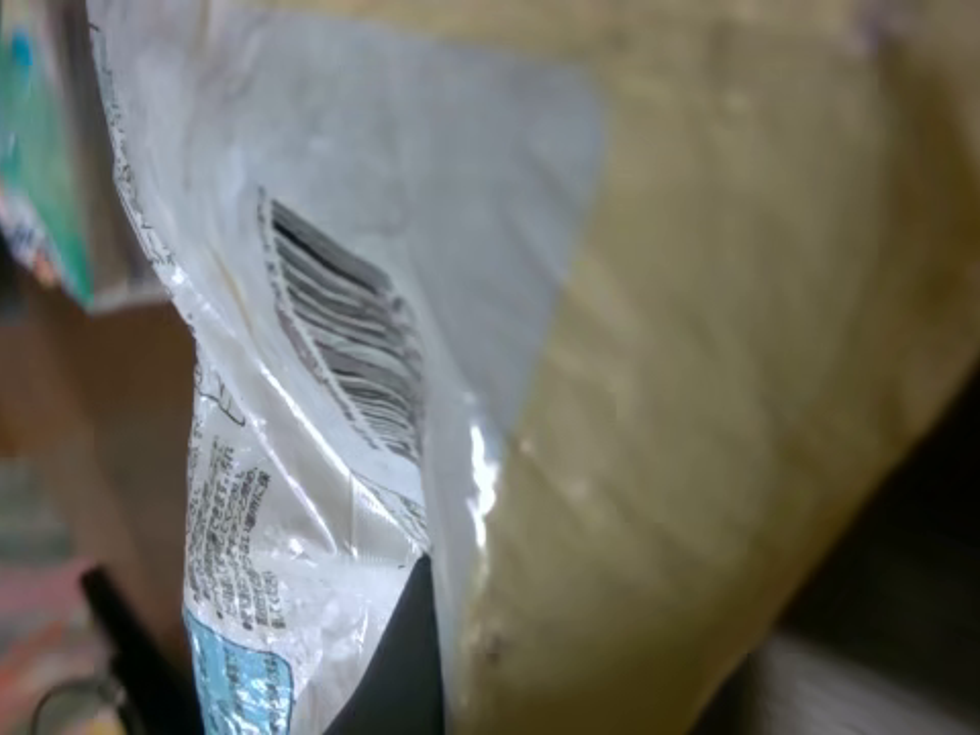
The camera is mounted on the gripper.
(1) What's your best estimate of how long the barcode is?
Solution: Probably 3.3 cm.
